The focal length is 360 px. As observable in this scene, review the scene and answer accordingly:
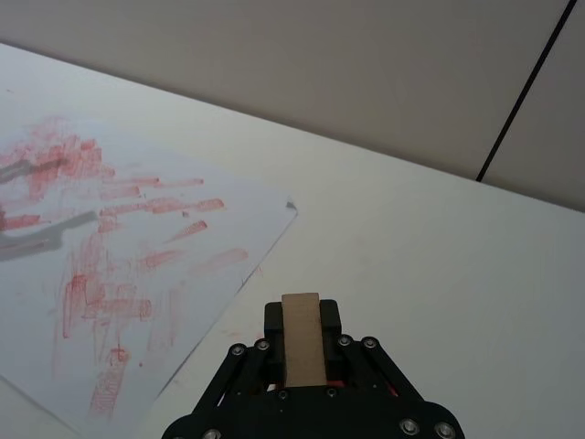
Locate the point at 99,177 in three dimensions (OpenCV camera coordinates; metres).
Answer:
(-0.168, -0.036, 0.307)

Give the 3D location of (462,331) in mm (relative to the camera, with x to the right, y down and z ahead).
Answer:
(112, 75, 238)

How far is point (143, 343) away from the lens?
0.215m

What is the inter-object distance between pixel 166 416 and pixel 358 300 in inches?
5.35

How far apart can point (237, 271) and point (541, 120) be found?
0.283 m

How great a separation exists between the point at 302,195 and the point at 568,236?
226 millimetres

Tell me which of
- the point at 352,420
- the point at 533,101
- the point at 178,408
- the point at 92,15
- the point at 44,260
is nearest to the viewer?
the point at 352,420

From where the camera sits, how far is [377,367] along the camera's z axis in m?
0.132

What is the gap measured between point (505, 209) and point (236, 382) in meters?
0.289

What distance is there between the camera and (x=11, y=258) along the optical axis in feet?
0.817

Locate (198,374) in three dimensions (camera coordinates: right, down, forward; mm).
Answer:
(-55, 89, 205)

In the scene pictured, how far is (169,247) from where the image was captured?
0.264m

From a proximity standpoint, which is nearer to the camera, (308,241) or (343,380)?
(343,380)

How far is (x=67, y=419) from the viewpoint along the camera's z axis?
18.5cm

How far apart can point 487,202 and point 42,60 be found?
1.781ft

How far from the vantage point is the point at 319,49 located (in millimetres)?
336

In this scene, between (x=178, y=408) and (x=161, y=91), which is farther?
(x=161, y=91)

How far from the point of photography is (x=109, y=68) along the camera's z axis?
0.443m

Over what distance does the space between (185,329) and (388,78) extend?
273 millimetres

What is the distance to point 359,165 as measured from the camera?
1.133ft

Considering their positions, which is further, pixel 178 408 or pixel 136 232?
pixel 136 232

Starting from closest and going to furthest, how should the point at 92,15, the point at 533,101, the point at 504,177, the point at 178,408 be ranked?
the point at 178,408 < the point at 533,101 < the point at 504,177 < the point at 92,15

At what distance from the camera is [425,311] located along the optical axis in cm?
24.6
